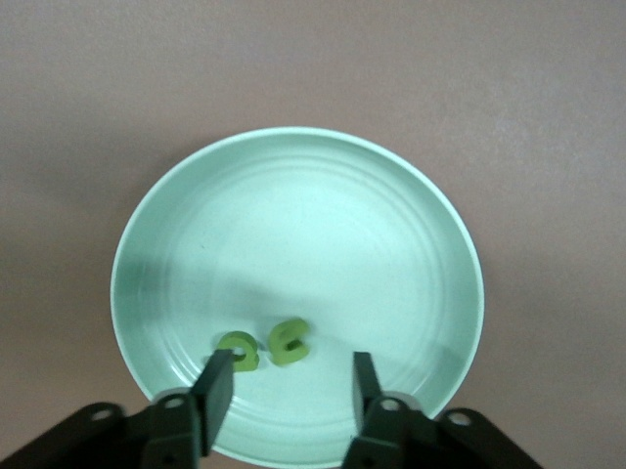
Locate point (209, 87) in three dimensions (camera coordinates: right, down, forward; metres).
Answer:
(-0.055, -0.078, 0.194)

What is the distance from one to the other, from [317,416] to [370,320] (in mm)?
71

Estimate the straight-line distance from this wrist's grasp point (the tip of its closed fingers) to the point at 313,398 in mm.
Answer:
76

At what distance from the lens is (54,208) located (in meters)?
0.211

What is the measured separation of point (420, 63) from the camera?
0.619ft

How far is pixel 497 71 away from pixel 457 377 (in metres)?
0.159

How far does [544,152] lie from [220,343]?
0.670 ft

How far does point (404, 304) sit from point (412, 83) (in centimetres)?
11.8

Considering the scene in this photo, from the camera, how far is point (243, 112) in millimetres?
196

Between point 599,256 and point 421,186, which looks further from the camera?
point 599,256

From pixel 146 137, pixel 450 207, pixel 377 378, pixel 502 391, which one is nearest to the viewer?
pixel 377 378

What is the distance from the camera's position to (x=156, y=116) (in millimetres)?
197

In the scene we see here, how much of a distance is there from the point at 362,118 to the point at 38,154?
0.575 feet

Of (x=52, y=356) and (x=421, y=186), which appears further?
(x=52, y=356)

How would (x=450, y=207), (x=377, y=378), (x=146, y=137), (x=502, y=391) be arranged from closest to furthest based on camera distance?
(x=377, y=378) < (x=450, y=207) < (x=146, y=137) < (x=502, y=391)

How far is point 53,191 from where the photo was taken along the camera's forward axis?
208 millimetres

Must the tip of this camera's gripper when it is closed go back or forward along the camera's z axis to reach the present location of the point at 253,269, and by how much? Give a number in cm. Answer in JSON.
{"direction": "forward", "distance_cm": 4.7}

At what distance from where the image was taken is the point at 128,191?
207 millimetres

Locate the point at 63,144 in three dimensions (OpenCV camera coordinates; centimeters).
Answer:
(-13.6, -5.1, 20.2)

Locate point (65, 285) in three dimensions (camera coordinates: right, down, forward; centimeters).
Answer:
(-14.8, 2.8, 22.2)

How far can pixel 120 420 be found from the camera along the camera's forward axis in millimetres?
106

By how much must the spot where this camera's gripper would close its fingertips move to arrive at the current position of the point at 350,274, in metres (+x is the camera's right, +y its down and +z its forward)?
(0.030, -0.043, 0.047)

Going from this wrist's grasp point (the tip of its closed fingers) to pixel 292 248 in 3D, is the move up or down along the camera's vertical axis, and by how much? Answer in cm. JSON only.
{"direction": "up", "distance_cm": 5.7}

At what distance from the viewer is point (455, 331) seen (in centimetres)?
20.5

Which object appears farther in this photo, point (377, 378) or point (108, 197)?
point (108, 197)

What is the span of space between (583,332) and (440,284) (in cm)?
9.6

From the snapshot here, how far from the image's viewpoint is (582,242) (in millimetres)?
209
